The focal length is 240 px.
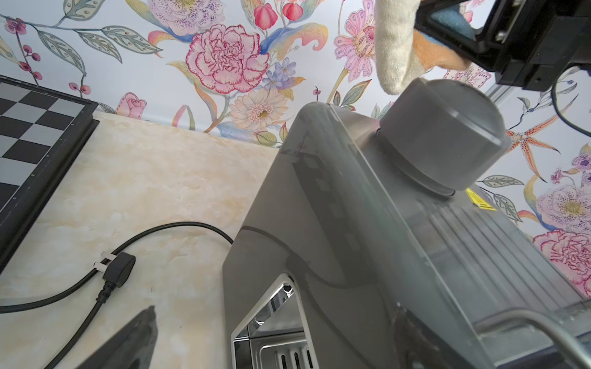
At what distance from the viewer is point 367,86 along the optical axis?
2.040ft

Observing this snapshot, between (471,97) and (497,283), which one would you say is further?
(471,97)

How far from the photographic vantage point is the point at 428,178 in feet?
0.51

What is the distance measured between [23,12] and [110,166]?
0.790 feet

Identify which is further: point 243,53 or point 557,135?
point 557,135

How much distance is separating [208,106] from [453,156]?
0.50 metres

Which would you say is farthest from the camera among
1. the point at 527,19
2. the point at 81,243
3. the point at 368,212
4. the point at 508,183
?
the point at 508,183

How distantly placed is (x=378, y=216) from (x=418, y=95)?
83mm

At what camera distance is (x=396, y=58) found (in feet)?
0.67

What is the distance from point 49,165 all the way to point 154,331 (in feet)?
1.10

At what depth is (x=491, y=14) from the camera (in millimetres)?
201

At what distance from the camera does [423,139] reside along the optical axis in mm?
152

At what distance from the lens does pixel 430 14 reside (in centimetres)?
20.0

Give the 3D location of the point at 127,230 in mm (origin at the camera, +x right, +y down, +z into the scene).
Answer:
(-234, 60, 316)

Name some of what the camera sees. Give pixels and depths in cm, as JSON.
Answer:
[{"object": "cap", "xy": [446, 137], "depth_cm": 14.5}]

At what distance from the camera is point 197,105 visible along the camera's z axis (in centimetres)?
51.5

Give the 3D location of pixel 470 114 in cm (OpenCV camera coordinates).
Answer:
(9.5, -3.6, 14.1)

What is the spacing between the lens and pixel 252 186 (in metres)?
0.49
